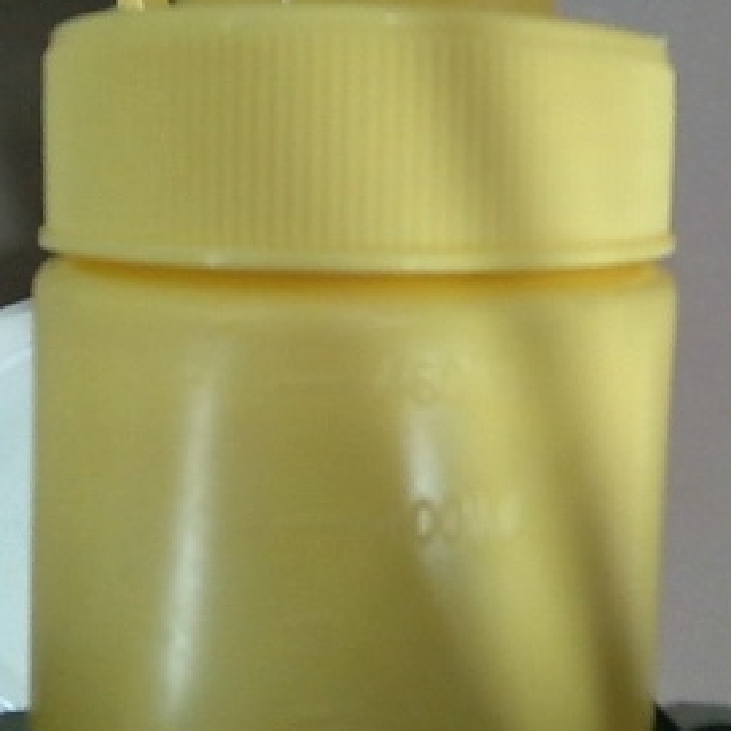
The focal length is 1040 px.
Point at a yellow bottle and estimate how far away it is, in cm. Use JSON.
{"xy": [356, 307], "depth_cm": 7.6}
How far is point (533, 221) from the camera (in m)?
0.080
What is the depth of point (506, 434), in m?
0.080
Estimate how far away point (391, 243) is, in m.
0.076
